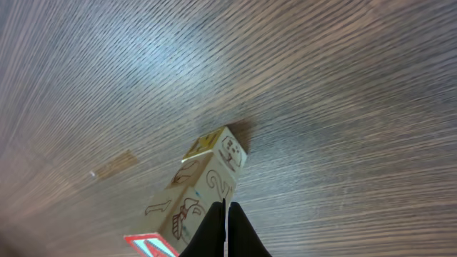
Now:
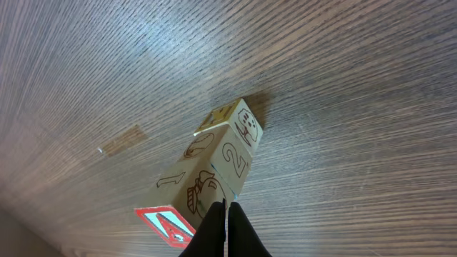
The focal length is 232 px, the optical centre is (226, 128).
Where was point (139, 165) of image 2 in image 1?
[131, 188]
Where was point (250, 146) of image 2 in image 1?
[234, 171]
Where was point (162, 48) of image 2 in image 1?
[151, 81]
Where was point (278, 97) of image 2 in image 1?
[258, 125]
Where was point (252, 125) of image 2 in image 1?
[236, 151]
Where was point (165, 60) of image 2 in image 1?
[154, 91]
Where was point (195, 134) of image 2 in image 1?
[182, 161]
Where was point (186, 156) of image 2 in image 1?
[173, 183]
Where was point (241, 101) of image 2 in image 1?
[225, 128]
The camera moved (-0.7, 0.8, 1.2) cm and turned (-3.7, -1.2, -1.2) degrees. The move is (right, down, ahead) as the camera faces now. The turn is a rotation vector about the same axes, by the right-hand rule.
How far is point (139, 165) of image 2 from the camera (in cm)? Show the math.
Same point in image 1: (131, 188)
Lens distortion: small
Without the rotation = (131, 188) rotated by (3.7, 1.2, 1.2) degrees = (137, 170)
Parallax in y = 170 - 165 = 5 px, too small to triangulate
Estimated depth ≈ 25.7 cm
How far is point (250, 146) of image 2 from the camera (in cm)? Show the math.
Same point in image 1: (234, 171)
Lens distortion: small
Without the rotation = (234, 171) rotated by (3.7, 1.2, 1.2) degrees = (238, 156)
Parallax in x = 238 - 250 = -12 px
Pixels from centre = 238 - 226 = 12 px
Depth = (focal length · move right - pixels from centre · move ahead) / parallax = (232 · (-0.7) - 12 · 1.2) / (-12) = (-162.4 - 14.4) / (-12) = -176.8 / (-12) = 14.7 cm
